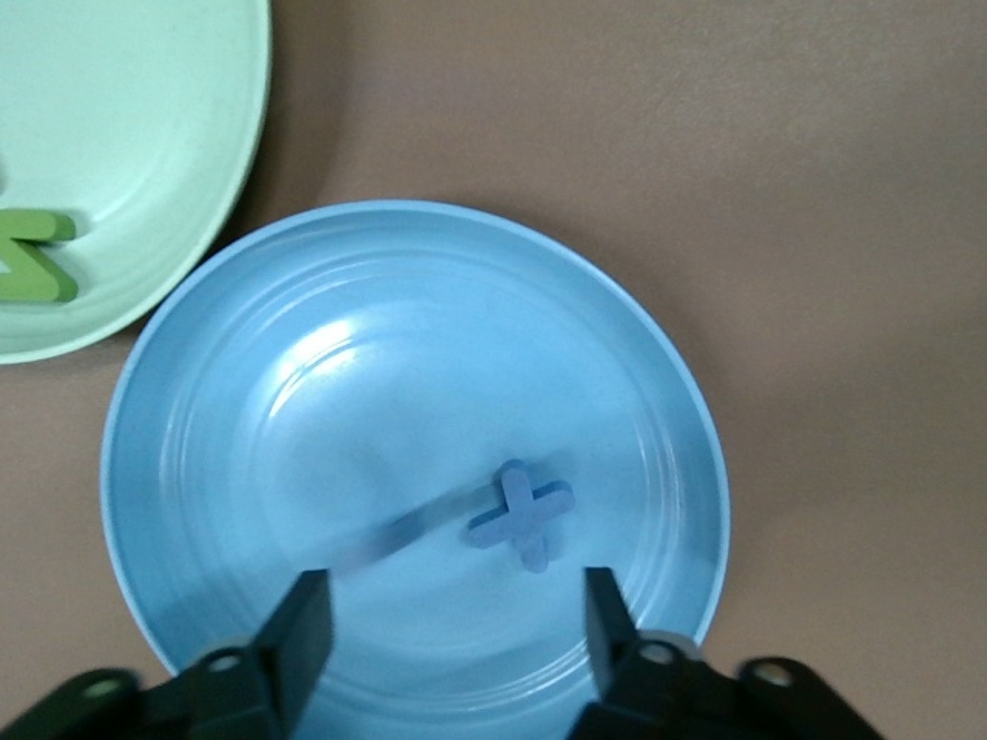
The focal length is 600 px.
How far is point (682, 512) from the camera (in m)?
0.187
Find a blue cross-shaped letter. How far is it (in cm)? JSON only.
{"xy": [515, 523], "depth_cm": 19.3}
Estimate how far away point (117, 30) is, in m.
0.185
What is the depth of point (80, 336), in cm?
18.0
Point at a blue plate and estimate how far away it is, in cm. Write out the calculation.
Position in the image: (347, 370)
Opposite edges: (102, 470), (724, 470)
Size in the image = 724 - 102 = 622 px
Real size ~ 19.1 cm
Distance = focal length * real size / size in the image = 600 * 19.1 / 622 = 18.4 cm
